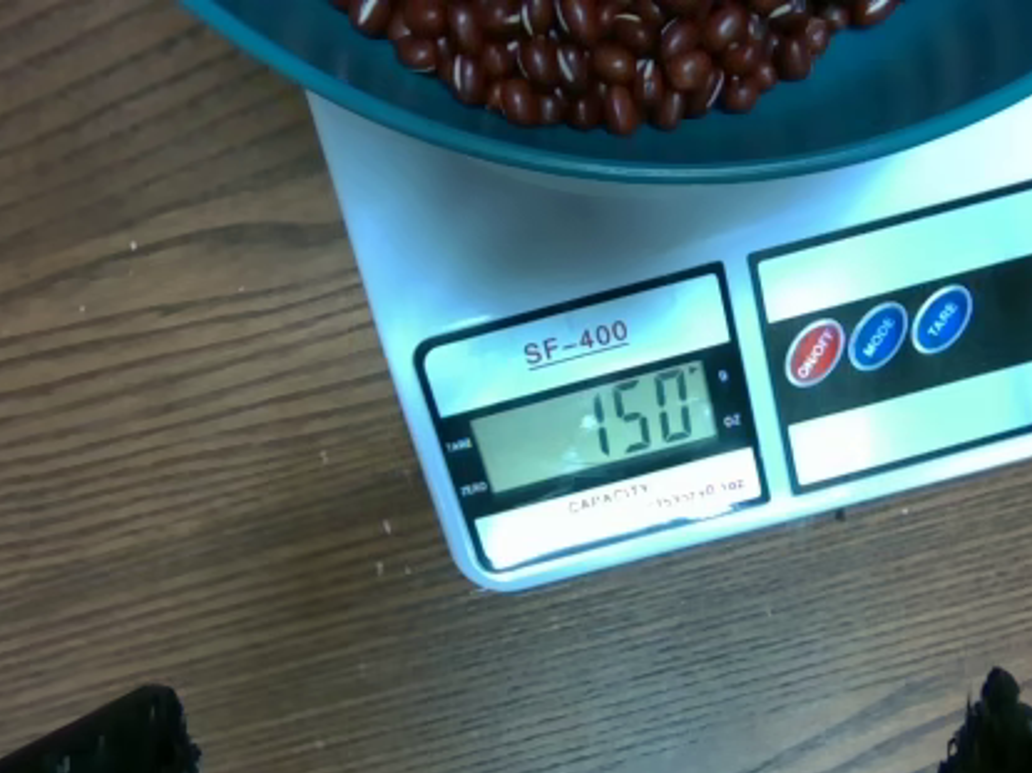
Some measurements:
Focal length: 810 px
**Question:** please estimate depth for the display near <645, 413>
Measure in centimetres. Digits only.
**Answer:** 17.9

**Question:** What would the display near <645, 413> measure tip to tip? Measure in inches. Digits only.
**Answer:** 2.0

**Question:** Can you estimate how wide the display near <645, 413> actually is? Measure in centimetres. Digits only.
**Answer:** 1.7

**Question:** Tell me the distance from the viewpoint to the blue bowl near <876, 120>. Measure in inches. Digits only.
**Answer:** 3.9

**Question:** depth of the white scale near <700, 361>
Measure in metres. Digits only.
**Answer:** 0.176

